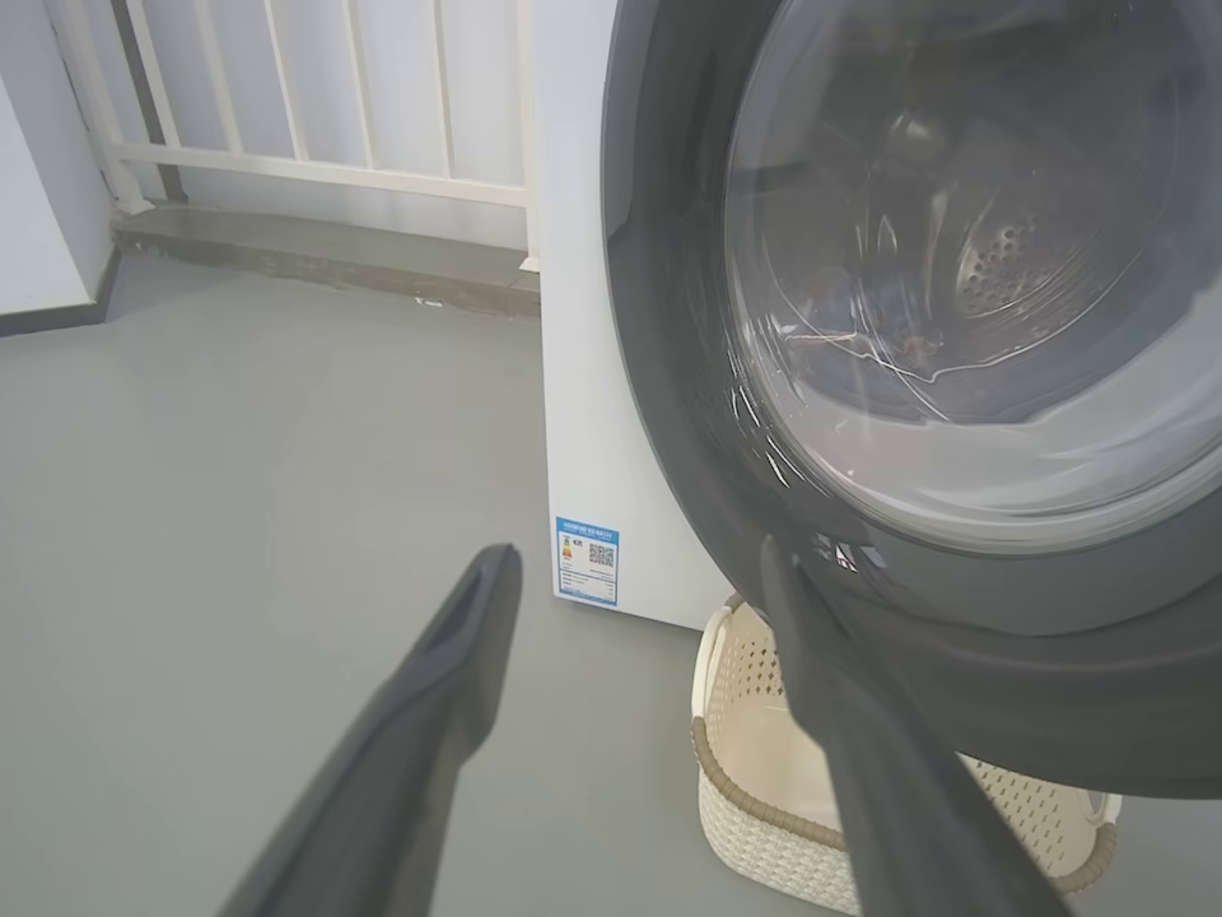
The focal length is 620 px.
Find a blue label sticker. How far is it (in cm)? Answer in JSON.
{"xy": [586, 561], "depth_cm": 66.8}
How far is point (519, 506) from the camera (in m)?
0.873
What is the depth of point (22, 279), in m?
1.168
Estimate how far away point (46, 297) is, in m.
1.200
